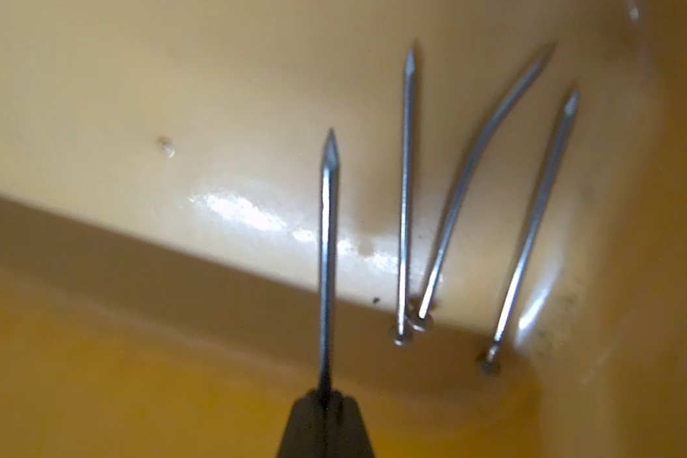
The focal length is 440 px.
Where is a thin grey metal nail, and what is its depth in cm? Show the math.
Location: (543, 190)
Endpoints: (486, 373), (573, 89)
Size in pixels = sqrt((573 - 486)**2 + (373 - 89)**2) = 297 px
True size ~ 7.5 cm
Depth = focal length * true size / size in pixels = 440 * 7.5 / 297 = 11.1 cm
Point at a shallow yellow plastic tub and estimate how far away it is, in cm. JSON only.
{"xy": [68, 4], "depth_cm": 11.2}
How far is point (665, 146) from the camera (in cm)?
8.8
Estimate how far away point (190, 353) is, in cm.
14.8
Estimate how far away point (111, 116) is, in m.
0.122
